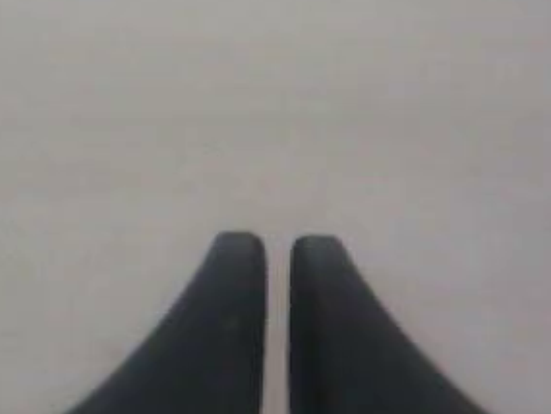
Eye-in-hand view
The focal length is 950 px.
[INFO] the spot at (356, 178) camera distance: 0.414 m.
[INFO] range the spot at (356, 178) to the spot at (134, 327): 0.118 m.
[INFO] the spot at (203, 368) distance to camera: 0.085 m.
